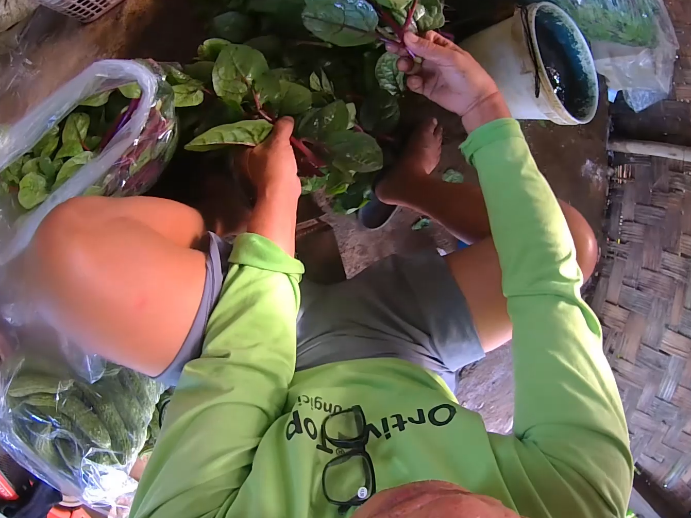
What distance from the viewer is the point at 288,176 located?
0.393m

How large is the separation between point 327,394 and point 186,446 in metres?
0.153

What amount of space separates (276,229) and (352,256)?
42.4 cm

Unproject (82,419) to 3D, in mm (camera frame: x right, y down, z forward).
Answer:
(-381, 232, 295)

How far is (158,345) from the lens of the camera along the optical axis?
0.875 ft

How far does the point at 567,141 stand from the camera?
98.4 cm

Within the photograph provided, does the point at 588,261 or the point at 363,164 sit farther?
the point at 363,164

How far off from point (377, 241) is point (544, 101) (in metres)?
0.527

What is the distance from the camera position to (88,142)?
31.3 centimetres

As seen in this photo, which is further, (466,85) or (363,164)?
(363,164)

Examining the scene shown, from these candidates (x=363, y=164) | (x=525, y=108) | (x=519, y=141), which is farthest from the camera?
(x=525, y=108)

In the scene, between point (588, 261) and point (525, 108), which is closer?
point (588, 261)

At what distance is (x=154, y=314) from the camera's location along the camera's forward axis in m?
0.253

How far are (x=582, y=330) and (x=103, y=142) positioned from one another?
61.6cm

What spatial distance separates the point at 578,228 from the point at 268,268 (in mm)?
418

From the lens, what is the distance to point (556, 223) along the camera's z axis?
30.4 cm

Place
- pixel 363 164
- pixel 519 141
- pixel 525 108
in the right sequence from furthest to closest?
pixel 525 108 → pixel 363 164 → pixel 519 141

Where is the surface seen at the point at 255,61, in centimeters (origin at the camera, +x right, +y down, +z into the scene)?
(-13.2, -29.5, 39.2)

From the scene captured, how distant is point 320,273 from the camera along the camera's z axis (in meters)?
0.553

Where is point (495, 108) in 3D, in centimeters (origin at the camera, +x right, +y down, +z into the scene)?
(18.6, -18.8, 33.0)

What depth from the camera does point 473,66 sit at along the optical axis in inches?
12.26

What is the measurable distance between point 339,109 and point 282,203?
214mm

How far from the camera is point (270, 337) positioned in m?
0.316
